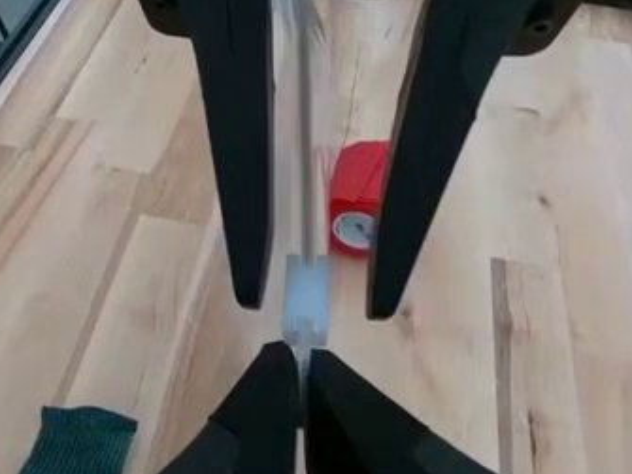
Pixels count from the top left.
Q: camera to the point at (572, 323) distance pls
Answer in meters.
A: Approx. 0.373 m
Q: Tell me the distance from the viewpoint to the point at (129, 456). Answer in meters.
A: Approx. 0.285 m
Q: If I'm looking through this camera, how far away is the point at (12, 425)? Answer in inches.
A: Approx. 11.2 in
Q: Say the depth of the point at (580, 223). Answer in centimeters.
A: Approx. 42.4 cm
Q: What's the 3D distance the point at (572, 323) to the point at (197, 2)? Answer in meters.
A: Approx. 0.331 m
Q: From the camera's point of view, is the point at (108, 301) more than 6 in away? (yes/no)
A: Yes
